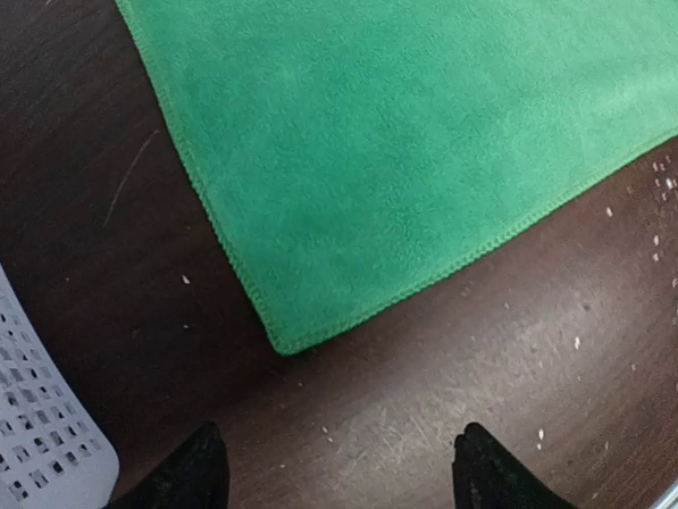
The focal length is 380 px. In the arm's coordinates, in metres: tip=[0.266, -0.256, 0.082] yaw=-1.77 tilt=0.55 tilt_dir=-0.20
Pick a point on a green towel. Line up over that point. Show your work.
Green towel: at (376, 119)
Going straight down, the gripper lands at: (340, 387)
Gap right in the picture ≈ 0.016 m
Gap up in the picture ≈ 0.121 m
Picture right, in the arm's axes = (cos(yaw), sin(yaw)) = (cos(-1.77), sin(-1.77)) = (-0.198, -0.980)
Picture up, in the arm's axes = (-sin(yaw), cos(yaw)) = (0.980, -0.198)
Move = gap right × picture right + gap up × picture up = 0.016 × (-0.198, -0.980) + 0.121 × (0.980, -0.198) = (0.115, -0.040) m
New position = tip + move = (0.266, -0.256) + (0.115, -0.040) = (0.381, -0.296) m
Length of the move = √(0.115² + (-0.040)²) = 0.122 m
Lined up before moving (within 0.02 m)? 0.122 ≥ 0.02, so no
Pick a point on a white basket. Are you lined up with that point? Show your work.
White basket: at (35, 451)
Going straight down, the gripper lands at: (340, 387)
Gap right in the picture ≈ -0.110 m
Gap up in the picture ≈ -0.021 m
Picture right, in the arm's axes = (cos(yaw), sin(yaw)) = (cos(-1.77), sin(-1.77)) = (-0.198, -0.980)
Picture up, in the arm's axes = (-sin(yaw), cos(yaw)) = (0.980, -0.198)
Move = gap right × picture right + gap up × picture up = -0.110 × (-0.198, -0.980) + (-0.021) × (0.980, -0.198) = (0.001, 0.112) m
New position = tip + move = (0.266, -0.256) + (0.001, 0.112) = (0.267, -0.144) m
Length of the move = √(0.001² + 0.112²) = 0.112 m
Lined up (within 0.02 m)? 0.112 ≥ 0.02, so no
